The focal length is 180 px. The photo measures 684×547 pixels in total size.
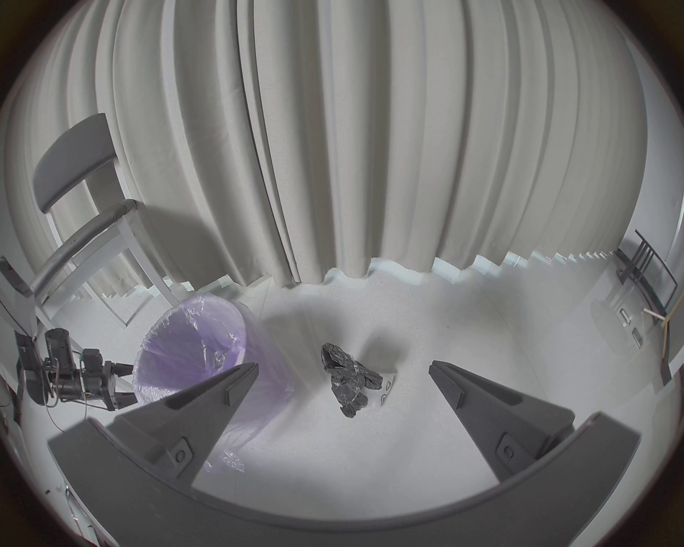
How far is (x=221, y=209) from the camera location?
0.454 m

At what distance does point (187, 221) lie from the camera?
48.8cm

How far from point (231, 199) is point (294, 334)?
0.434 m

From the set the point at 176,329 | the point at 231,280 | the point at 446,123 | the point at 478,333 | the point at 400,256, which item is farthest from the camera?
the point at 231,280

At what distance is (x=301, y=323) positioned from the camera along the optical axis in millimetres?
535

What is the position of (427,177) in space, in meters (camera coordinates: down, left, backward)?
(-0.258, -0.229, -0.428)

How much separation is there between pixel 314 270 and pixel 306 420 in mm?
410

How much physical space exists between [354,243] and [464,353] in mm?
443

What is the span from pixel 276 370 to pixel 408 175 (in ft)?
1.780

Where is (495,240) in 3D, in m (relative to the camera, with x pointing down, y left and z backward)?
(-0.132, -0.603, -0.584)

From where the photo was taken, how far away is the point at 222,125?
1.116 feet

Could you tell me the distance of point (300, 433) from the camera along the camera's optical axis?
0.312m

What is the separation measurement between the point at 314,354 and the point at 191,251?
55.7 centimetres

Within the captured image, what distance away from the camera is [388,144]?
0.400m

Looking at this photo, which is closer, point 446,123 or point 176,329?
point 176,329

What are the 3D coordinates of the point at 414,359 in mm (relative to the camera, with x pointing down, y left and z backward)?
(218, -187, -428)

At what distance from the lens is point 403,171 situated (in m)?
0.435

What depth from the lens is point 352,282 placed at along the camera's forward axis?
65.4cm

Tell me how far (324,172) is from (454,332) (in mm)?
572

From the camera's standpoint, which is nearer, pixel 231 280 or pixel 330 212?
pixel 330 212

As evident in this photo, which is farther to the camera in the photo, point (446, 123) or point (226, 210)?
point (226, 210)

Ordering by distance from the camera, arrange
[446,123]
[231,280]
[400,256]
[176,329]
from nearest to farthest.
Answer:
[176,329] < [446,123] < [400,256] < [231,280]

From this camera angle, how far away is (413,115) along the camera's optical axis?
0.340 metres
